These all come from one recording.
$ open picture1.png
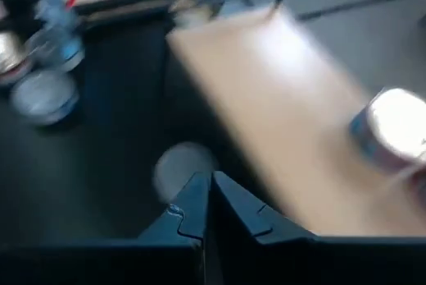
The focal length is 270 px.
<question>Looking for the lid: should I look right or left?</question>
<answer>Left.</answer>
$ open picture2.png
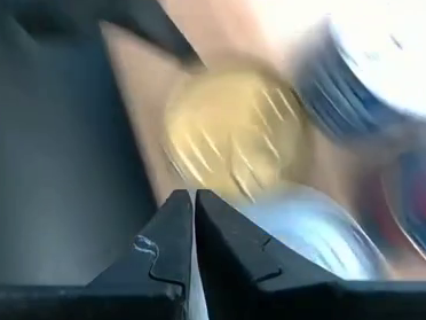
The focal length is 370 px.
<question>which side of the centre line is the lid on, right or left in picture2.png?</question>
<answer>Right.</answer>
